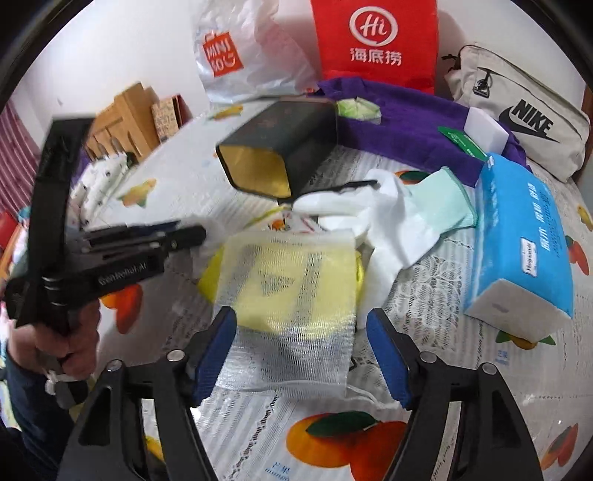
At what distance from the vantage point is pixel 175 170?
0.960 feet

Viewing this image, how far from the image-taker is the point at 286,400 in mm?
122

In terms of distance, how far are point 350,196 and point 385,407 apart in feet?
0.492

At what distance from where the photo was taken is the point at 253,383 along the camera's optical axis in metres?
0.115

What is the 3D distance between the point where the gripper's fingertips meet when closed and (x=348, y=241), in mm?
52

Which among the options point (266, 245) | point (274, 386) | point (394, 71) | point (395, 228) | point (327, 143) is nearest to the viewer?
point (274, 386)

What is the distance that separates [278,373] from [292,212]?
0.133 metres

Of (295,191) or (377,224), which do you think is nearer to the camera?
(377,224)

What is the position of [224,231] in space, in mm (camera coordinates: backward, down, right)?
(-204, -19, -71)

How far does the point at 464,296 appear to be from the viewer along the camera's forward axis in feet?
0.465

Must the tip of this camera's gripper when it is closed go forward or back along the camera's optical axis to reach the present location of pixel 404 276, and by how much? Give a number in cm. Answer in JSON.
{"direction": "forward", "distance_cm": 3.0}

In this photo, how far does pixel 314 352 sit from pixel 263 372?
32mm

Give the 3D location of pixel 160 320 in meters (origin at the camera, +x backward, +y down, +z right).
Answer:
(-0.161, 0.059, -0.120)

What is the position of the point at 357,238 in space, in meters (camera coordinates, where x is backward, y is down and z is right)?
(-0.154, -0.009, 0.039)

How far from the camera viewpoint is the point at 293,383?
110mm

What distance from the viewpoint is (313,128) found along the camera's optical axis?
0.633ft

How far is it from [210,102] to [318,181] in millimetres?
434

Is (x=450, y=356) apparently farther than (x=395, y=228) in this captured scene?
No

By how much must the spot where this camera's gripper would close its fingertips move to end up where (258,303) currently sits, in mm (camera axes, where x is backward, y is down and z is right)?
(-1, -6, -26)

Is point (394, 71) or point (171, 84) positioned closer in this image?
point (394, 71)

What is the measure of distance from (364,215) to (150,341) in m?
0.200

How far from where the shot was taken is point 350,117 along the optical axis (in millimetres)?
251

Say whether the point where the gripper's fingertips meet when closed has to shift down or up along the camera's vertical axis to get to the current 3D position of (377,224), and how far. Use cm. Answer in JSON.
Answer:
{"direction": "up", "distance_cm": 5.6}

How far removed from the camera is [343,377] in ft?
0.348

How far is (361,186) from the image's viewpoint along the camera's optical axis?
0.623 ft

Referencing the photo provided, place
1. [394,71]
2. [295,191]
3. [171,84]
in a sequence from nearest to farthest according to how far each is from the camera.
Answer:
[295,191] < [394,71] < [171,84]

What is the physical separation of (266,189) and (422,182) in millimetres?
157
